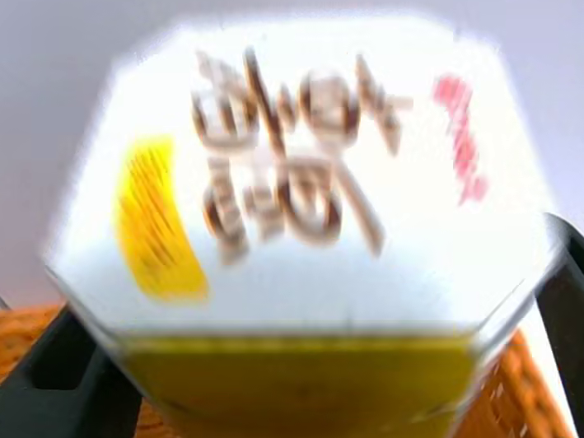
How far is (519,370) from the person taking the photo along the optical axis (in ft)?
0.670

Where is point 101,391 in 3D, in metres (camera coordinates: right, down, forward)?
(-0.031, 0.028, 0.085)

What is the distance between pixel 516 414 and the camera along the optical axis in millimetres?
198

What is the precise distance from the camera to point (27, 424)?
0.076 metres

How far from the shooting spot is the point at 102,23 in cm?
15.8

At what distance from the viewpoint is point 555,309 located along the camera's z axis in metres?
0.111

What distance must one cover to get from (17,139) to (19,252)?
0.055m

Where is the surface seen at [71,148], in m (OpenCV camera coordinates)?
(-0.076, -0.024, 0.186)

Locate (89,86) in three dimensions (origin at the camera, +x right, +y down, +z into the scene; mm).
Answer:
(-63, -41, 171)

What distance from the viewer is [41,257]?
0.218 metres

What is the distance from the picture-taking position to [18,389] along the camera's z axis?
8.2cm

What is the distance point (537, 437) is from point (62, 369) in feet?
0.559

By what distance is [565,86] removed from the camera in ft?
0.696

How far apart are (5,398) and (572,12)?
20.6cm

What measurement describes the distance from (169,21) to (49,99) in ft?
0.153

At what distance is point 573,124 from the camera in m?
0.226

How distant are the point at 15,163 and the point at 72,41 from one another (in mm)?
52

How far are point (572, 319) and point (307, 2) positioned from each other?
11.7cm
